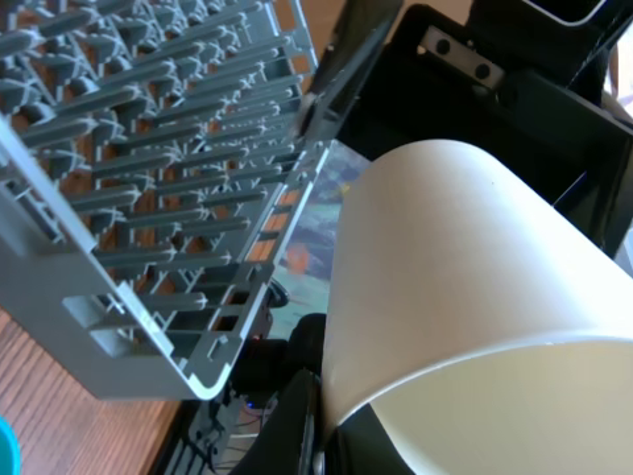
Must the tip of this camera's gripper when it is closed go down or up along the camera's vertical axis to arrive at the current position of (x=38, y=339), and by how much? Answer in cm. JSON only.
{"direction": "down", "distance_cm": 4.0}

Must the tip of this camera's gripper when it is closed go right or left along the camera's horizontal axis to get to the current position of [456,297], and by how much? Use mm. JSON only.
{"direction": "right", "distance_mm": 23}

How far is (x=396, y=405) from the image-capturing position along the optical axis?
11.5cm

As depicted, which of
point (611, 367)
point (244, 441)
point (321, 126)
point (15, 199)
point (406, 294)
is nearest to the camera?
point (406, 294)

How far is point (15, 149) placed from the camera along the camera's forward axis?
0.211 m

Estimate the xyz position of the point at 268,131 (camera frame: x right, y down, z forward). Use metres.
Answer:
(-0.065, -0.145, 0.588)

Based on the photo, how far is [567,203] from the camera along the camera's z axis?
174 mm

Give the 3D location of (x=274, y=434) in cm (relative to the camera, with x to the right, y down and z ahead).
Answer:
(-0.6, 3.0, 6.5)

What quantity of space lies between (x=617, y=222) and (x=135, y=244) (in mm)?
362

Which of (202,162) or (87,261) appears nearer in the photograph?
(87,261)

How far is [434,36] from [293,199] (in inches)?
14.54

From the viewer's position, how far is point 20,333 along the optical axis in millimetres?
306

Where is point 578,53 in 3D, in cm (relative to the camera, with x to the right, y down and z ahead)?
(10.3, -7.3, 16.6)

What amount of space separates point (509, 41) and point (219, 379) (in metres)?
0.305

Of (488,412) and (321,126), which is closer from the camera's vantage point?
(488,412)

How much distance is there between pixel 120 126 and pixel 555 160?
0.366 m

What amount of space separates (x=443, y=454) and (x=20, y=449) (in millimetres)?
316

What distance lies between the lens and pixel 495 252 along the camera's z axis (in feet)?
0.258

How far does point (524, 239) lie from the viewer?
0.268 ft

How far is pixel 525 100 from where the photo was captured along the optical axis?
17.3cm

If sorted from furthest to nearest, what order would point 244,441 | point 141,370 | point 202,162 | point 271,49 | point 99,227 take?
point 271,49
point 244,441
point 202,162
point 99,227
point 141,370

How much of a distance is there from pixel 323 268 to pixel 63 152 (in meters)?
0.826

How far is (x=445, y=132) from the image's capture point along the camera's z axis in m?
0.195

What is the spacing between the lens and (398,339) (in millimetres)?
70

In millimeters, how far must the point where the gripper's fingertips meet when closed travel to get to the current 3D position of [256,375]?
375

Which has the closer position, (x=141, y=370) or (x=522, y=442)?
(x=522, y=442)

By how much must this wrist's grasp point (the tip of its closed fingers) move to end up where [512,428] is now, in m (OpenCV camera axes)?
(0.051, 0.016, 0.016)
